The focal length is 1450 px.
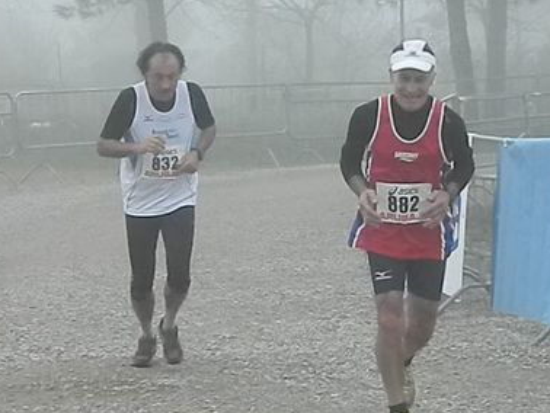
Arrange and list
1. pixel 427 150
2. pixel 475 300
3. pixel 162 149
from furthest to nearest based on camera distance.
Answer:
1. pixel 475 300
2. pixel 162 149
3. pixel 427 150

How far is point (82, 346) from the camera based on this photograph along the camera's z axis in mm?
8803

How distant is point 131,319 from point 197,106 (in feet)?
6.89

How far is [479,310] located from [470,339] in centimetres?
91

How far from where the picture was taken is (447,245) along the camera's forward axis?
6.55m

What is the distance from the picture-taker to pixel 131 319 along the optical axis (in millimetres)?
9758

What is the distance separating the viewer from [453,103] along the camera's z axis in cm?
1170

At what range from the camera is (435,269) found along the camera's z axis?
6.51 meters

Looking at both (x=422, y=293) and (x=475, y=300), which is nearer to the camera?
(x=422, y=293)

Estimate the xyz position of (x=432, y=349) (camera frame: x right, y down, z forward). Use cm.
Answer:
(93, 85, 853)

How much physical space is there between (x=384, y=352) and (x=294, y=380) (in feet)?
4.61

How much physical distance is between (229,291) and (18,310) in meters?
1.61

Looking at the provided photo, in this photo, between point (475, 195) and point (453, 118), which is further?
point (475, 195)

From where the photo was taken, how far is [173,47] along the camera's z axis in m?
8.03

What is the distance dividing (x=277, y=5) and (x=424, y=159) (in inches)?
1541

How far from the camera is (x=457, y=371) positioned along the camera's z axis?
311 inches

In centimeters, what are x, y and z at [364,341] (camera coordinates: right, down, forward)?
(54, 82, 880)

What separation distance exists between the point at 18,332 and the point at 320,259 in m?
3.74

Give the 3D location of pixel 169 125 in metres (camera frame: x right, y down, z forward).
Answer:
(-0.58, -0.45, 8.03)

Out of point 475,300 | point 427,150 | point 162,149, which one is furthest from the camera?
point 475,300

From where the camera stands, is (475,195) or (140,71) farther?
(475,195)

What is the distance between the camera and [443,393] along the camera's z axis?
7.36m

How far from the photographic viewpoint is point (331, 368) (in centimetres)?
800
